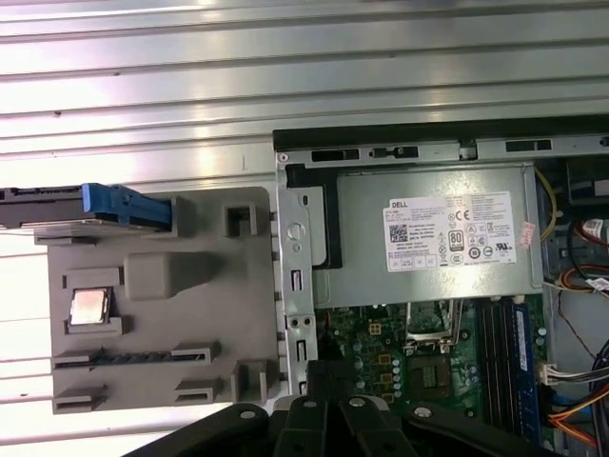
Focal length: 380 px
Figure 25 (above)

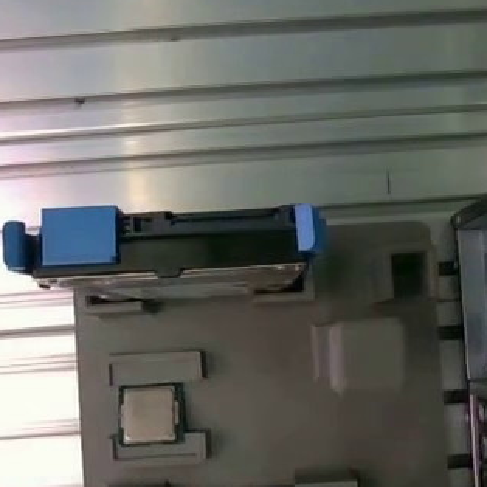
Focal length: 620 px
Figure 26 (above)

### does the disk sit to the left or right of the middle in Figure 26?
left

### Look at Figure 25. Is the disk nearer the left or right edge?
left

